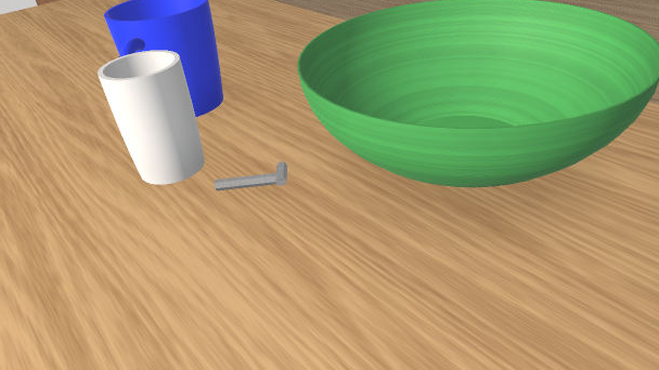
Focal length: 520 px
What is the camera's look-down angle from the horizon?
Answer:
34 deg
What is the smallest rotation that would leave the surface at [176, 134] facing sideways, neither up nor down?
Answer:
2 deg
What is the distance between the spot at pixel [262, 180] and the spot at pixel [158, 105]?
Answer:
9 centimeters
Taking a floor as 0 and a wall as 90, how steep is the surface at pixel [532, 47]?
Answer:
56 deg
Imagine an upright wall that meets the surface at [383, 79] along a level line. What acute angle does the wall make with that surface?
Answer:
47 deg
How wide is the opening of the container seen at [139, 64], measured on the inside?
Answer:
5 centimeters
